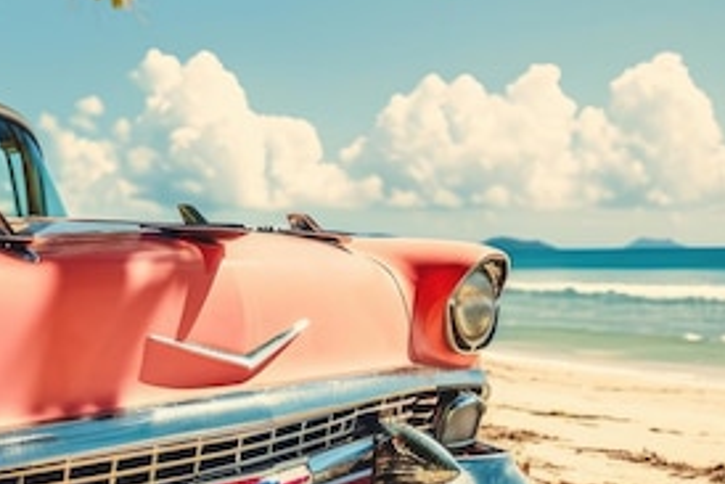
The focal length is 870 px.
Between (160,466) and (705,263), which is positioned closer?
(160,466)

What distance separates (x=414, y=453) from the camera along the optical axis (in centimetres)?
230

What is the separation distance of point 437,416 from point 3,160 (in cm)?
172

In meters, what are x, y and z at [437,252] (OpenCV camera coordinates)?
(0.21, 0.04, 2.74)

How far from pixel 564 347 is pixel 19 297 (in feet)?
52.0

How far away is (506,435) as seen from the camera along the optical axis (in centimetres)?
619

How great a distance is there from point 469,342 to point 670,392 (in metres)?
7.77

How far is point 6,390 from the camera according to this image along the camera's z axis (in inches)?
61.3

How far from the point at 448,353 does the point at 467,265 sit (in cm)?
26

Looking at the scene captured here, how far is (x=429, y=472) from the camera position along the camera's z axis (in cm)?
224

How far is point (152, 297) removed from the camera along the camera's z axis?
186 cm

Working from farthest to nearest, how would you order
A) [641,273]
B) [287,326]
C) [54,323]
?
[641,273], [287,326], [54,323]

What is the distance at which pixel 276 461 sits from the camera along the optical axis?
2088 mm

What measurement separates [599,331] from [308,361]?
755 inches

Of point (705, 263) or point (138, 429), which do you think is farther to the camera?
point (705, 263)

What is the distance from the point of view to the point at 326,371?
223cm

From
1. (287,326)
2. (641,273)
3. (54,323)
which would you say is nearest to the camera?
(54,323)

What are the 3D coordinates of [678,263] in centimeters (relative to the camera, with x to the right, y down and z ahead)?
(2161, 163, 6640)

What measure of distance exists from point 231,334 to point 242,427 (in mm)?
220

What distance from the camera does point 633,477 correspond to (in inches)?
198

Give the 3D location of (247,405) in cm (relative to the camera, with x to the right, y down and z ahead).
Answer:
(-26, 37, 194)

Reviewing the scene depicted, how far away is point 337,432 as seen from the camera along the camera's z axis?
2294 mm

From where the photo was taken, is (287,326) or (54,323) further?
(287,326)
